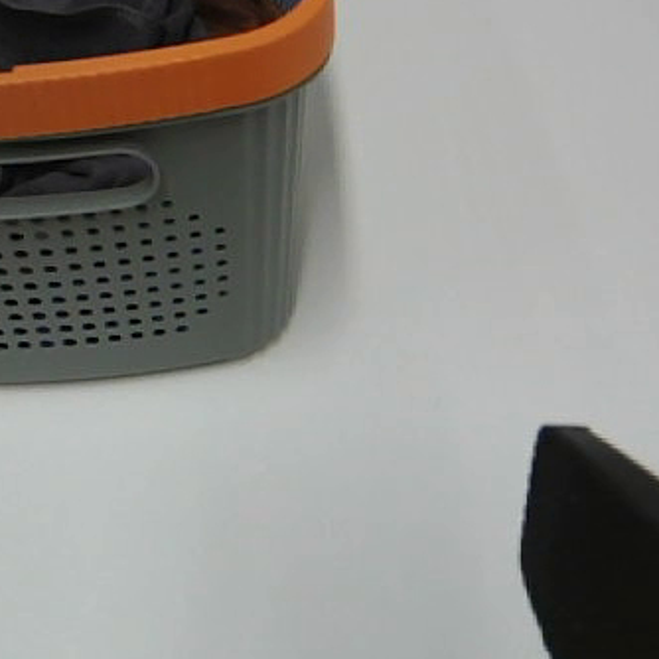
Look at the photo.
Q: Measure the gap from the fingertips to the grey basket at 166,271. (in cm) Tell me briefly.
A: roughly 30 cm
